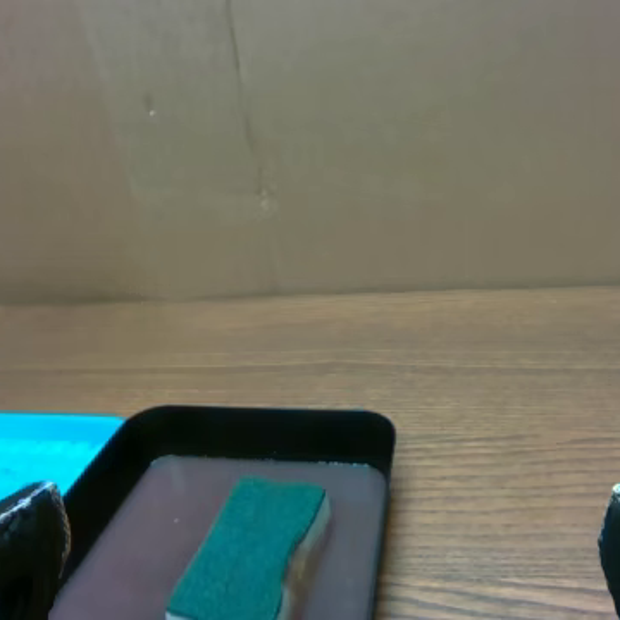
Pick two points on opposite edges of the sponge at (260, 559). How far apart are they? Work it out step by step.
Real span ≈ 5.6 cm
Endpoints: (207, 538), (306, 578)
Span in the image = sqrt((306 - 207)^2 + (578 - 538)^2) = 107 px
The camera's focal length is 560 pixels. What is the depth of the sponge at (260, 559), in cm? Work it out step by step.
Depth = focal length * real span / span in the image = 560 * 5.6 / 107 = 29.3 cm
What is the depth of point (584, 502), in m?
0.33
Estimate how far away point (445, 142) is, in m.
0.55
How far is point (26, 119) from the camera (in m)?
0.61
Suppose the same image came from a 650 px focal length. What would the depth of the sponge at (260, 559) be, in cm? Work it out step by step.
Depth = focal length * real span / span in the image = 650 * 5.6 / 107 = 34.0 cm
